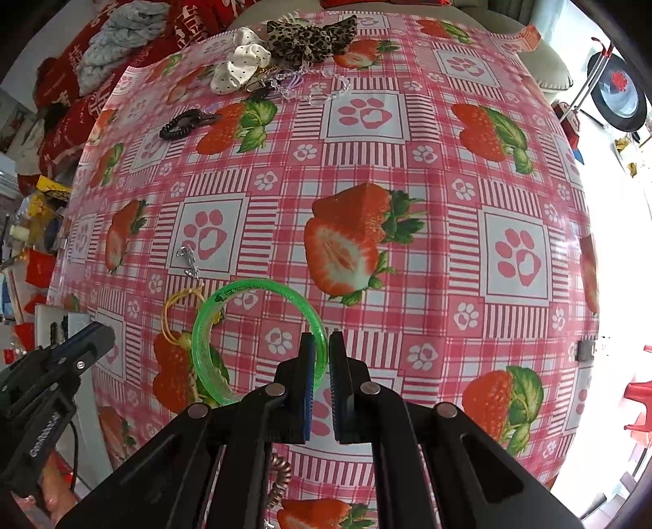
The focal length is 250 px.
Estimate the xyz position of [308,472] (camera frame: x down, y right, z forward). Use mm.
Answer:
(146, -8, 147)

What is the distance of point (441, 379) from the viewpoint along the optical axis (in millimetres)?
143

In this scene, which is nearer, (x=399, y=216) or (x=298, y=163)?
(x=399, y=216)

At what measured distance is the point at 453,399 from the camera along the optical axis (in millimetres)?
139

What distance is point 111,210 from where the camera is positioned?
22.8 centimetres

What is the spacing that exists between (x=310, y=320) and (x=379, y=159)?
134 millimetres

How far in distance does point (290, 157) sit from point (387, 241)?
0.11 meters

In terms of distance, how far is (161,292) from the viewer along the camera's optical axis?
0.19m

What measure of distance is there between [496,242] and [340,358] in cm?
14.6

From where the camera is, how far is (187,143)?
217 mm

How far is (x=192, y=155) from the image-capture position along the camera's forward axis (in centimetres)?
21.2

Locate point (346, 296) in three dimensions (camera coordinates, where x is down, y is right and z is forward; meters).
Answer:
(0.012, 0.018, 0.163)

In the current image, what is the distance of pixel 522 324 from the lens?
0.14 m

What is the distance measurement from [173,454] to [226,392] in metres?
0.09

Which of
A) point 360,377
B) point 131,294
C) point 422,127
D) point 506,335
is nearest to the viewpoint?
point 360,377

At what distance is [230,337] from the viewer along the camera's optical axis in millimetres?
174

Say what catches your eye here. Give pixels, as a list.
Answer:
- translucent green bangle (207, 325)
